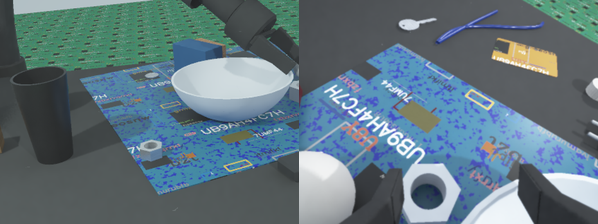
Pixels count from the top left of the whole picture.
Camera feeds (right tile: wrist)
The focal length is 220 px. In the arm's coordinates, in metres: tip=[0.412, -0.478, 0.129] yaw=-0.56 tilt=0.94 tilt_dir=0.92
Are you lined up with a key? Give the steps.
Key: pixel (413, 25)
Going straight down, the gripper lands at: (451, 201)
Offset right in the picture ≈ -0.037 m
Offset up in the picture ≈ 0.247 m
Picture right, in the arm's axes = (cos(yaw), sin(yaw)) = (cos(-0.56), sin(-0.56)) = (0.847, -0.531)
Picture up, in the arm's axes = (-sin(yaw), cos(yaw)) = (0.531, 0.847)
Move = offset right · picture right + offset up · picture up = -0.037 · (0.847, -0.531) + 0.247 · (0.531, 0.847) = (0.100, 0.229) m
Target = tip + move = (0.412, -0.478) + (0.100, 0.229) = (0.512, -0.249) m
Length of the move = √(0.100² + 0.229²) = 0.250 m
Lined up (within 0.02 m)? 0.250 ≥ 0.02, so no
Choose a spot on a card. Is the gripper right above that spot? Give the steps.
Card: pixel (525, 57)
Going straight down, the gripper lands at: (451, 201)
Offset right in the picture ≈ 0.116 m
Offset up in the picture ≈ 0.194 m
Picture right, in the arm's axes = (cos(yaw), sin(yaw)) = (cos(-0.56), sin(-0.56)) = (0.847, -0.531)
Picture up, in the arm's axes = (-sin(yaw), cos(yaw)) = (0.531, 0.847)
Move = offset right · picture right + offset up · picture up = 0.116 · (0.847, -0.531) + 0.194 · (0.531, 0.847) = (0.201, 0.103) m
Target = tip + move = (0.412, -0.478) + (0.201, 0.103) = (0.613, -0.375) m
Length of the move = √(0.201² + 0.103²) = 0.226 m
Lined up (within 0.02 m)? 0.226 ≥ 0.02, so no
